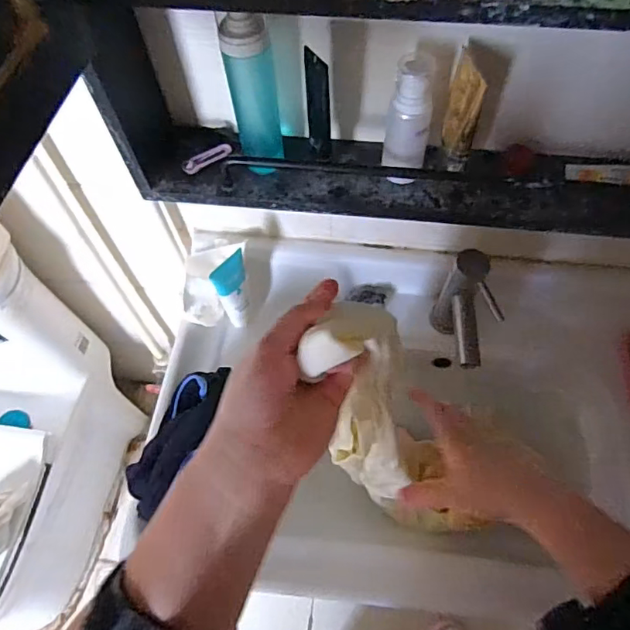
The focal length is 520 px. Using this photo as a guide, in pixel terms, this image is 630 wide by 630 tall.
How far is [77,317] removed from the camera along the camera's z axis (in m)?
1.099

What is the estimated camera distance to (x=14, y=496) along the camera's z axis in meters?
0.969

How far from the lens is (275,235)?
79.6 centimetres

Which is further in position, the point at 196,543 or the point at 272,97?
the point at 272,97

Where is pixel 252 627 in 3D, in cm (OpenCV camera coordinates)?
(-14.4, 72.7, 127.0)

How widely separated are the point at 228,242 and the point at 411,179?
0.345m

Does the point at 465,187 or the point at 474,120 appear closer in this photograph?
the point at 474,120

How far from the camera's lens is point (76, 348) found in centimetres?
110.1

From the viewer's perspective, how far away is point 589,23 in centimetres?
34.2

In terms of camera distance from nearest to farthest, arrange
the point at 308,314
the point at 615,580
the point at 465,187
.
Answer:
1. the point at 308,314
2. the point at 615,580
3. the point at 465,187

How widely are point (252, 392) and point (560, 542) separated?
273mm

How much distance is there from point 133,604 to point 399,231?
24.55 inches

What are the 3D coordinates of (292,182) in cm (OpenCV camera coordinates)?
(-2.5, -14.9, 56.9)

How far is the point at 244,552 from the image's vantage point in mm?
290

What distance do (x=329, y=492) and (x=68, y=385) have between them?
61.4 centimetres

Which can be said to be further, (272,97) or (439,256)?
(439,256)

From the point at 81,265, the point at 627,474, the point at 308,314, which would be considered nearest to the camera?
the point at 308,314

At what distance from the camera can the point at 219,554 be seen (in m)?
0.278

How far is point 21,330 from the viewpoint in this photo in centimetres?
102.2

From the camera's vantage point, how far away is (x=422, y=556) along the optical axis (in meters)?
0.849

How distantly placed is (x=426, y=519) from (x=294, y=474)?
0.528m

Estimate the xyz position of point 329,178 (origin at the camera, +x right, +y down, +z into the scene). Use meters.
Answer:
(0.017, -0.154, 0.570)

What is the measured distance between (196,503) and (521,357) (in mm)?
679
